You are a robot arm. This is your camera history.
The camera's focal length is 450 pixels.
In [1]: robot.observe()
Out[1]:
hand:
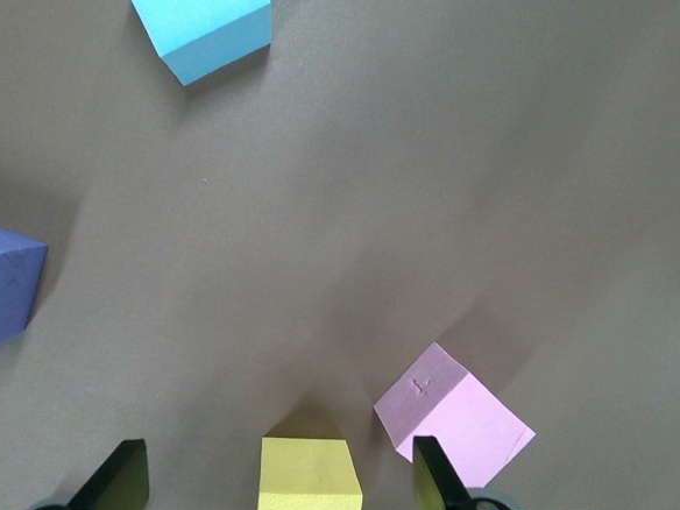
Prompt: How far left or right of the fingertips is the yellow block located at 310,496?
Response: 12 millimeters right.

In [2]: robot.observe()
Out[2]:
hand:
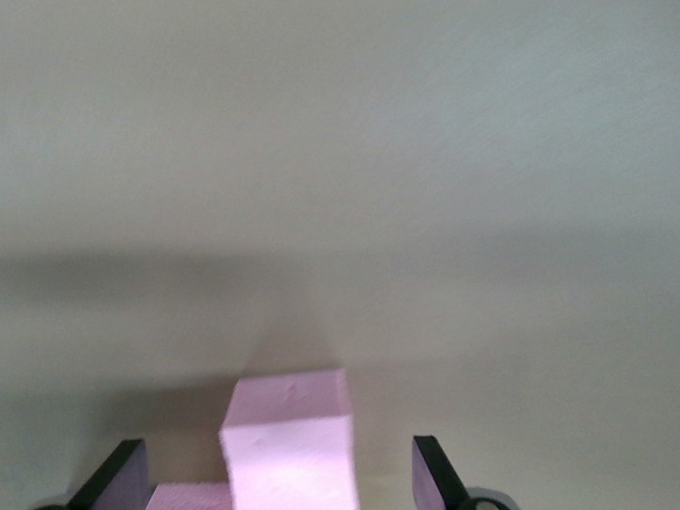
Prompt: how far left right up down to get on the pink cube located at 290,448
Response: 2 millimeters right, 26 millimeters down.

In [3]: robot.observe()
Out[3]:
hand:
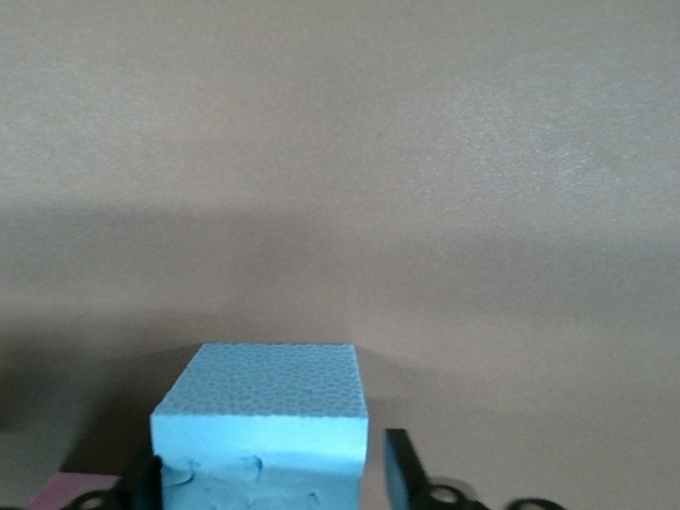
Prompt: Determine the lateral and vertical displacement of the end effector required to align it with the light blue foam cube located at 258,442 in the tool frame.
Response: 3 millimeters left, 23 millimeters up.

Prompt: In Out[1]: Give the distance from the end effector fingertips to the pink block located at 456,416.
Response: Roughly 138 millimeters.

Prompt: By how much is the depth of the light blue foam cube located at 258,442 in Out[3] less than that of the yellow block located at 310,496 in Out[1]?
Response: 143 millimeters.

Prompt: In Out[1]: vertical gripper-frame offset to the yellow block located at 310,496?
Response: 76 millimeters down.

